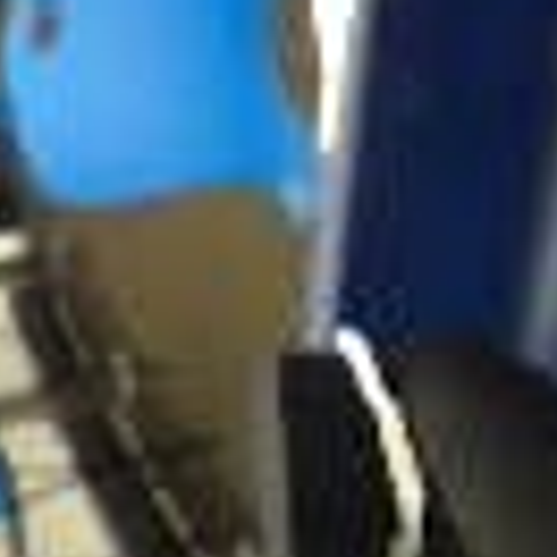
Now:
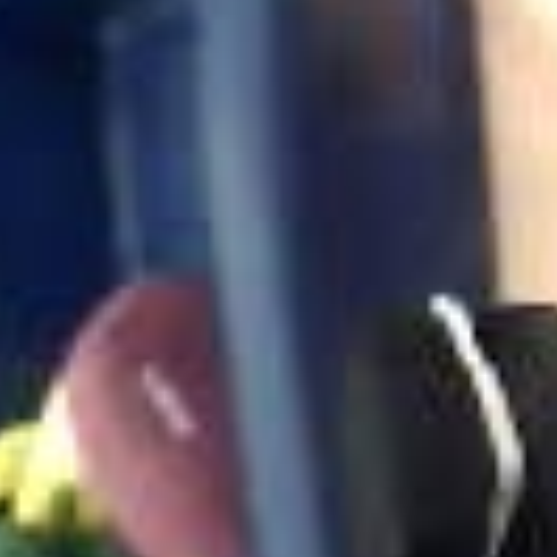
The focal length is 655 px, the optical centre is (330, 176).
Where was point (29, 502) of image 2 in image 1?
moved
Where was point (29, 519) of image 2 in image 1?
moved
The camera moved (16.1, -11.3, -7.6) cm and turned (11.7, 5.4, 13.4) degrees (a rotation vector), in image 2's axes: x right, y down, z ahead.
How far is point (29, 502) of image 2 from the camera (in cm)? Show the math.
In image 1: it moved, so can't triangulate
Depth by eye ≈ 23.5 cm
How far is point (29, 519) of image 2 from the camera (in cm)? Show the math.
In image 1: it moved, so can't triangulate
Depth by eye ≈ 23.0 cm
